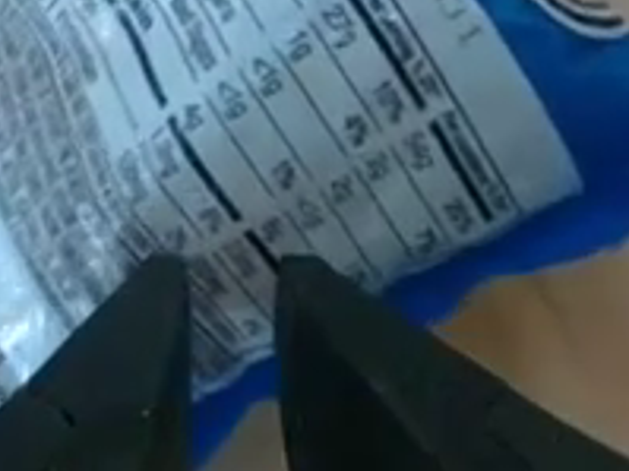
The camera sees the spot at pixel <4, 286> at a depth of 10.6 cm.
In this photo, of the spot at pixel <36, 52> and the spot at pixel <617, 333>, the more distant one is the spot at pixel <617, 333>.
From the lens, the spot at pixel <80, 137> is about 10.3 cm away.
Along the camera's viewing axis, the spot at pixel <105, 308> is 8.9 cm out.
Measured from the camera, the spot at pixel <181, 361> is 8.6 cm away.
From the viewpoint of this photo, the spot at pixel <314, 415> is 9.1 cm away.
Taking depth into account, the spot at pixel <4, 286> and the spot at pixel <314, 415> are 3.7 cm apart.
